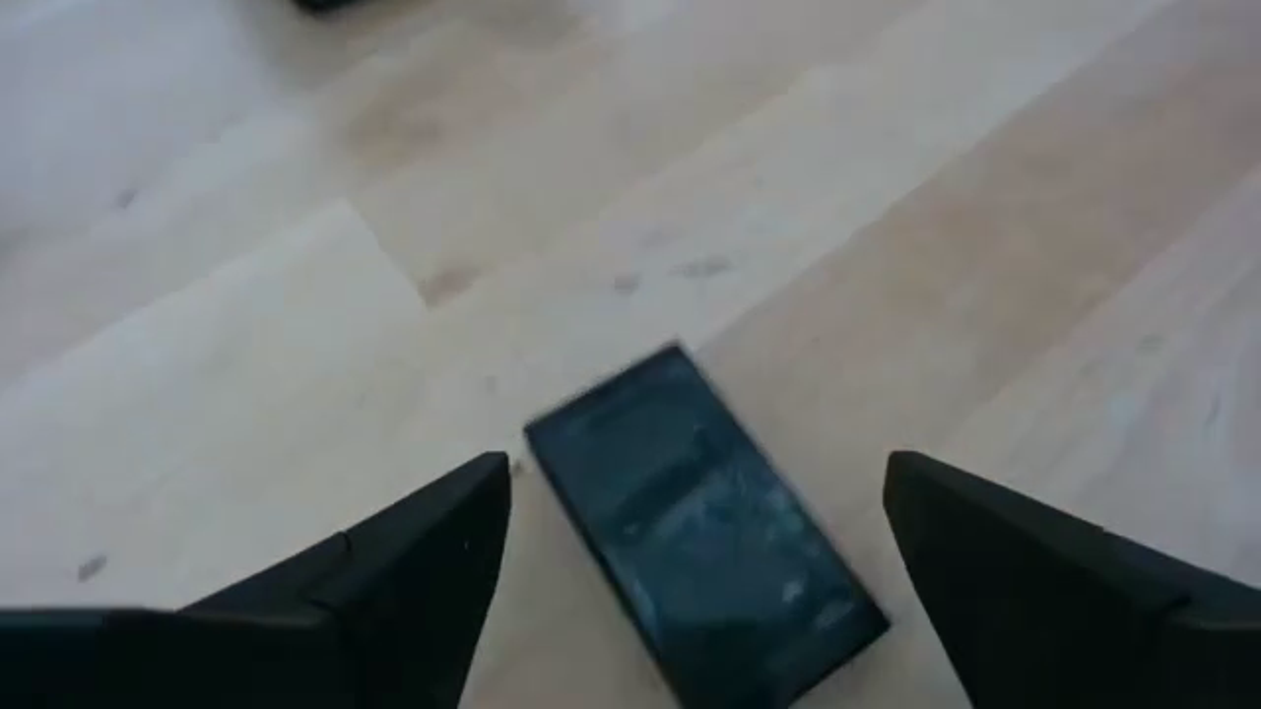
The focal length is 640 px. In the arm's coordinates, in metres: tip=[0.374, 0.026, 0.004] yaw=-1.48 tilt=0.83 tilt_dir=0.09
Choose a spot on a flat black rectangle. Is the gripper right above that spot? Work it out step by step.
Flat black rectangle: pixel (700, 520)
Going straight down, the gripper lands at: (694, 472)
Offset right in the picture ≈ 0.000 m
Offset up in the picture ≈ -0.008 m
Picture right, in the arm's axes = (cos(yaw), sin(yaw)) = (cos(-1.48), sin(-1.48)) = (0.091, -0.996)
Picture up, in the arm's axes = (-sin(yaw), cos(yaw)) = (0.996, 0.091)
Move = offset right * picture right + offset up * picture up = 0.000 * (0.091, -0.996) + (-0.008) * (0.996, 0.091) = (-0.008, -0.001) m
Target = tip + move = (0.374, 0.026) + (-0.008, -0.001) = (0.366, 0.025) m
Length of the move = sqrt((-0.008)^2 + (-0.001)^2) = 0.008 m
Lined up (within 0.02 m)? 0.008 < 0.02, so yes
